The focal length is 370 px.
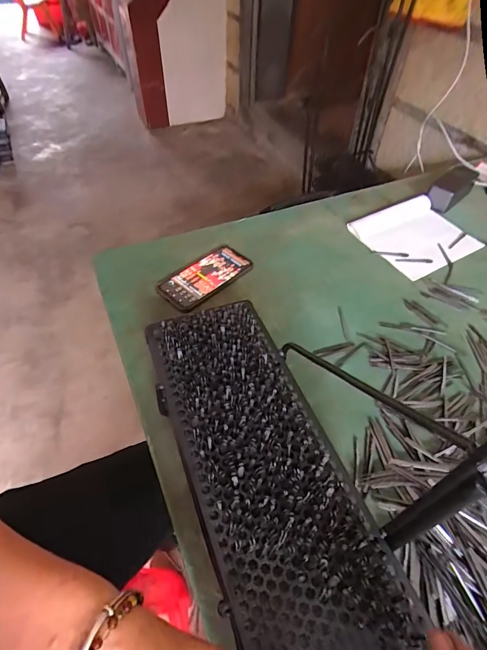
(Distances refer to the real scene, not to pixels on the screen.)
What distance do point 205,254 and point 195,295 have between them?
0.118m

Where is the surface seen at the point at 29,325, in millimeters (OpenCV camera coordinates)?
(-799, 0, 1395)

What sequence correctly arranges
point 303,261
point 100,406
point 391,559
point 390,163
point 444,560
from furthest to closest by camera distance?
1. point 390,163
2. point 100,406
3. point 303,261
4. point 444,560
5. point 391,559

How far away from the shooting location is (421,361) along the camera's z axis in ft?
1.762

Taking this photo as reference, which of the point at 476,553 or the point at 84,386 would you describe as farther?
the point at 84,386

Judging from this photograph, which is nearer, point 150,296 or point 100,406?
point 150,296

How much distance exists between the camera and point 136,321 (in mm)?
563

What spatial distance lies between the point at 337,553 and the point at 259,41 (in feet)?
8.294

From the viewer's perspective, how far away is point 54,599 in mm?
239

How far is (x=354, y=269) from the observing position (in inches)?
26.12

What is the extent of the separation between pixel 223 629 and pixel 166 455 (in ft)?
0.579

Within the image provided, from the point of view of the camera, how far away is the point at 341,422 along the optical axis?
485mm

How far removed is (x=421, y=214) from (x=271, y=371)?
0.558m

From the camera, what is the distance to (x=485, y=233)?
764 millimetres

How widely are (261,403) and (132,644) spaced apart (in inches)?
8.72

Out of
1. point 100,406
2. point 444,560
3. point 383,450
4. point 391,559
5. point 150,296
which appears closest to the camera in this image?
point 391,559

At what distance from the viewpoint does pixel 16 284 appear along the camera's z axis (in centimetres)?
159.6

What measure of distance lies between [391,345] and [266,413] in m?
0.267

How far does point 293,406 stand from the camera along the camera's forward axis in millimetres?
397

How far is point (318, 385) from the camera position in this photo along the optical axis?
51.9 cm

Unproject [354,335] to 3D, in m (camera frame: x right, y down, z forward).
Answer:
(0.170, 0.016, 0.571)

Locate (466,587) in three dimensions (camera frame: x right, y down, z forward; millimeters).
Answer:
(211, 248, 354)

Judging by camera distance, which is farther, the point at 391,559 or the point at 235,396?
the point at 235,396
